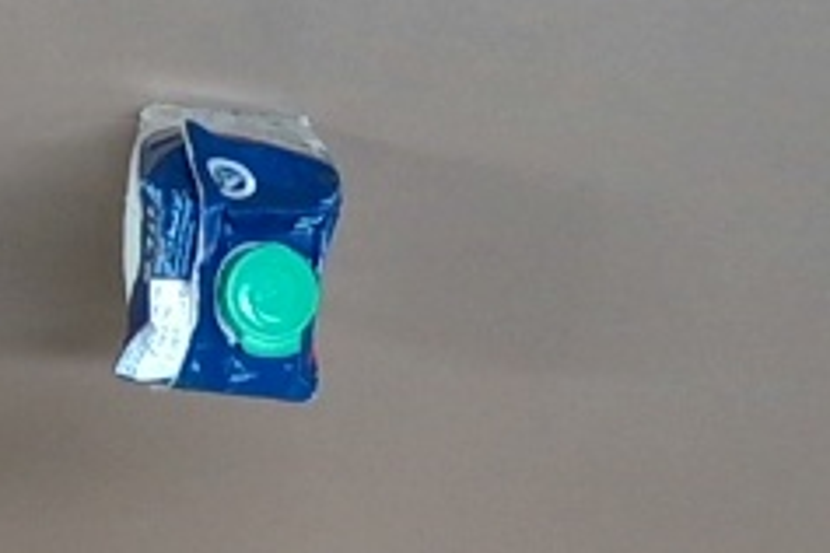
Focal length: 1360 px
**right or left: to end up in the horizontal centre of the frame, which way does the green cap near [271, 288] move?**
Right

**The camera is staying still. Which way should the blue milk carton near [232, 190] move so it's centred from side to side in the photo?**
Right

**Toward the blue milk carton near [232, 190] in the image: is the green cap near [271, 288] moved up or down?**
Up

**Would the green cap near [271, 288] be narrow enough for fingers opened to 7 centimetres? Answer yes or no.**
Yes

